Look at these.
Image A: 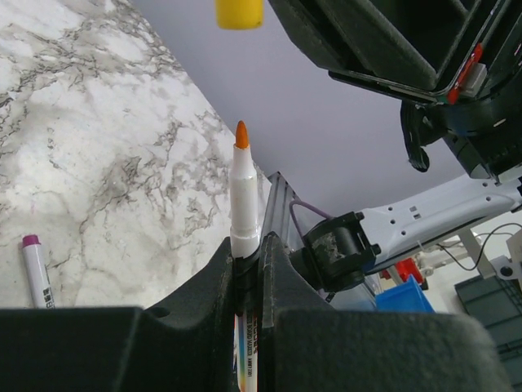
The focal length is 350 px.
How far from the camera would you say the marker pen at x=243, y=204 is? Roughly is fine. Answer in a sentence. In camera coordinates, the marker pen at x=243, y=204 has a depth of 4 inches.
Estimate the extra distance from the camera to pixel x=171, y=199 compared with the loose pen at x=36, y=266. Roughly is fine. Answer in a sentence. The range offset of pixel x=171, y=199 beyond the loose pen at x=36, y=266 is 7 inches.
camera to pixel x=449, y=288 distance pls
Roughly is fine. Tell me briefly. The photo places pixel x=449, y=288 at a depth of 101 inches.
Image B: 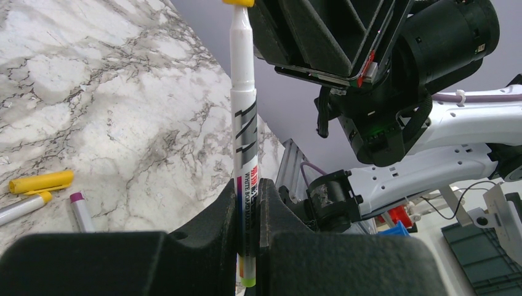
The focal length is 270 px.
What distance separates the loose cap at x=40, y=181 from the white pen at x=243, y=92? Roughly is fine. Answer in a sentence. The 3D distance between the loose cap at x=40, y=181 and the white pen at x=243, y=92 comes to 8 inches.
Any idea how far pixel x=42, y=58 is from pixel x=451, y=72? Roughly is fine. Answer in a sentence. A string stretched from pixel x=42, y=58 to pixel x=451, y=72 would measure 16 inches.
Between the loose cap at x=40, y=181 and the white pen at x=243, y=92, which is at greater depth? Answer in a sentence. Given the loose cap at x=40, y=181 and the white pen at x=243, y=92, the farther one from the lens is the loose cap.
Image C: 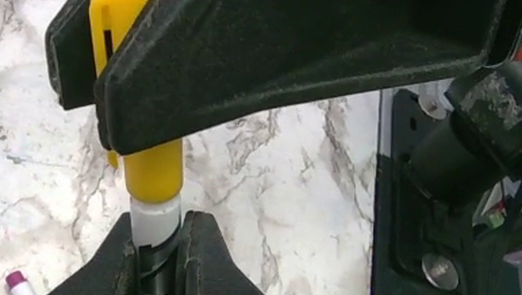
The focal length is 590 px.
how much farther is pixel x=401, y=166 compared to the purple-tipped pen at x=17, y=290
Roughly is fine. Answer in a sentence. The depth offset of pixel x=401, y=166 relative to the purple-tipped pen at x=17, y=290 is 8 inches.
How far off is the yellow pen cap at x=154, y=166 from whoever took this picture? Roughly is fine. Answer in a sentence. The camera is separated from the yellow pen cap at x=154, y=166 by 4 inches.
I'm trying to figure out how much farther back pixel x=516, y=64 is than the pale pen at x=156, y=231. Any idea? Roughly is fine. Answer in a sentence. In this image, pixel x=516, y=64 is behind the pale pen at x=156, y=231 by roughly 11 inches.
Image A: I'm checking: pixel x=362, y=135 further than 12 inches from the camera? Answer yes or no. yes
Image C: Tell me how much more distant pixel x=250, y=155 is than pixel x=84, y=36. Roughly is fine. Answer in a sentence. Subtracting the depth of pixel x=84, y=36 from that of pixel x=250, y=155 gives 13 inches.
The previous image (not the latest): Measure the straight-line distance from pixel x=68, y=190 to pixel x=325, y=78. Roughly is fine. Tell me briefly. From pixel x=68, y=190 to pixel x=325, y=78 it is 9 inches.
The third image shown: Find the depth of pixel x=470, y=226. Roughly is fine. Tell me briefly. From the lens, pixel x=470, y=226 is about 19 inches away.
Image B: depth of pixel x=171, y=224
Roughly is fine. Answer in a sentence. Seen from the camera, pixel x=171, y=224 lies at a depth of 12 inches.
